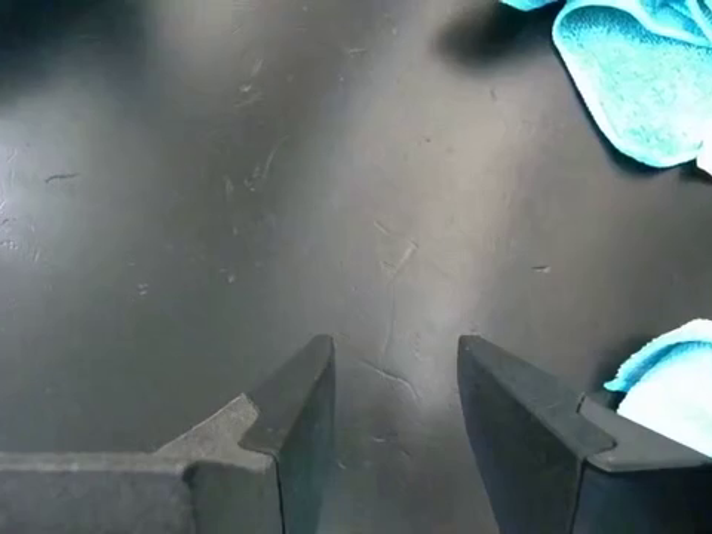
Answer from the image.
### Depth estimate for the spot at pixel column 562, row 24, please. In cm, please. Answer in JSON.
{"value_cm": 23.8}

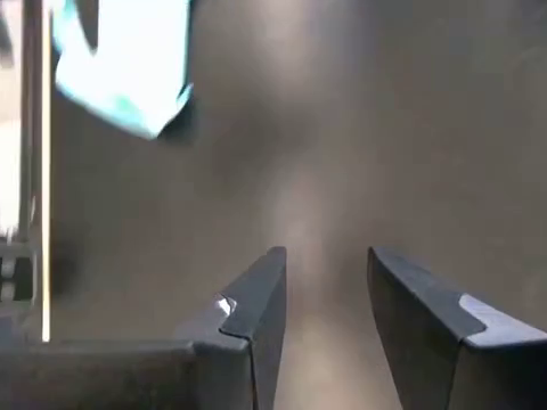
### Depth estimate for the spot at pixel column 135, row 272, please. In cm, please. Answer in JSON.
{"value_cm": 28.6}

